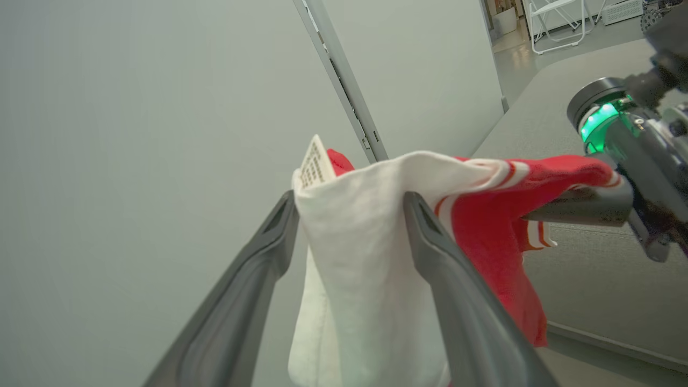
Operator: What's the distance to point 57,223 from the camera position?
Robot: 41.4cm
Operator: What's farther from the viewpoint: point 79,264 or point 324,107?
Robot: point 324,107
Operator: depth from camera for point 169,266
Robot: 52.6cm
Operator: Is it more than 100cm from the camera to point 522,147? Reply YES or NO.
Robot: NO
